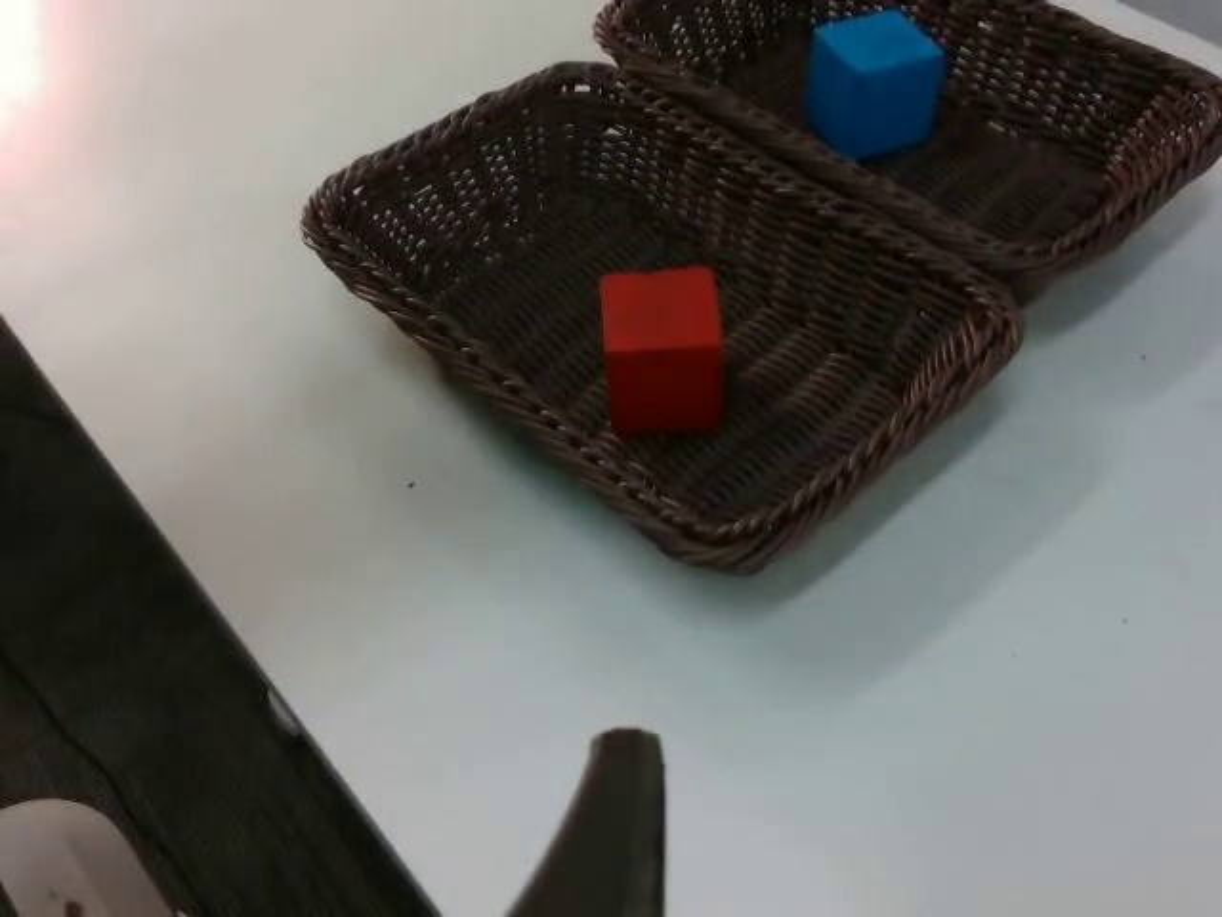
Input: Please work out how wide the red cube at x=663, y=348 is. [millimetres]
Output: 47 mm
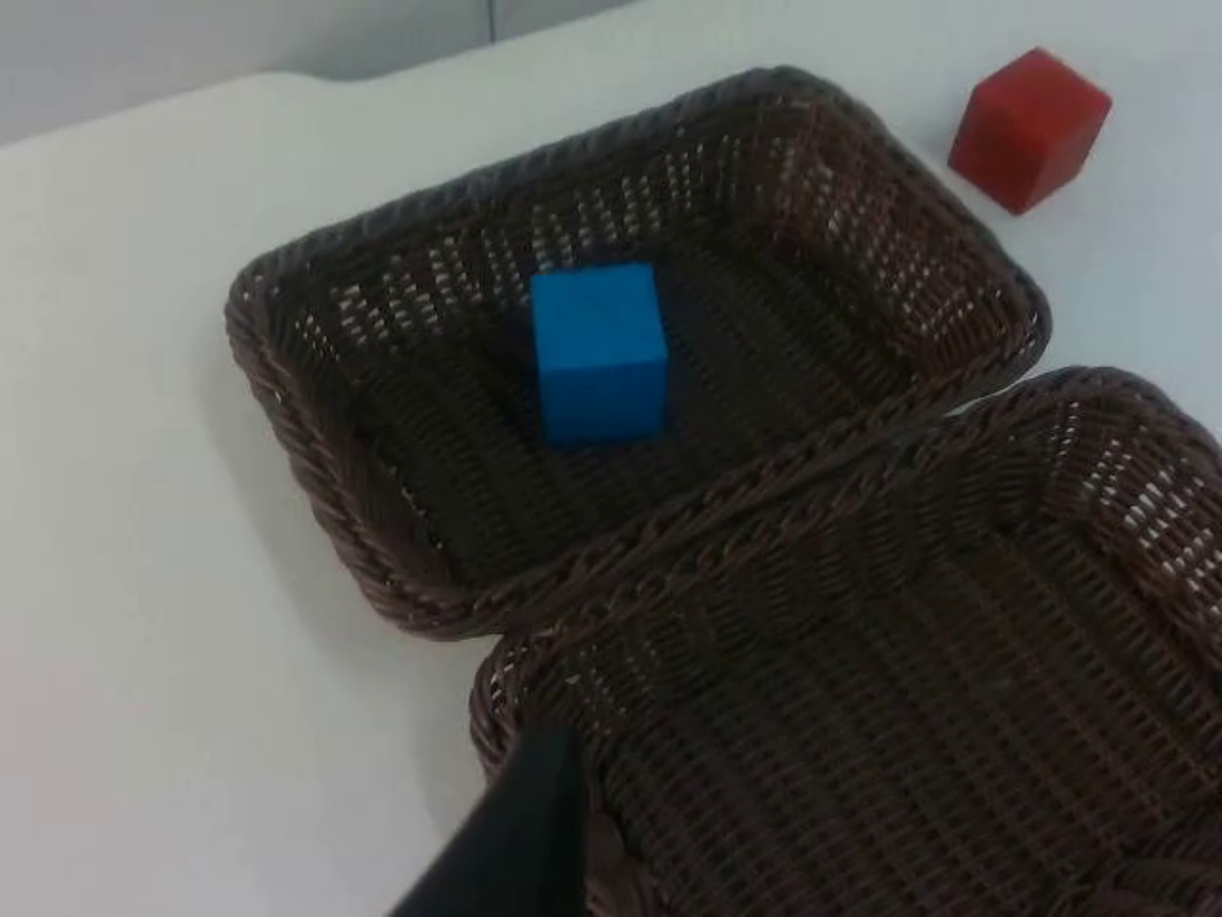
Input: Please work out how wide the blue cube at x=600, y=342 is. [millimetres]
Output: 49 mm
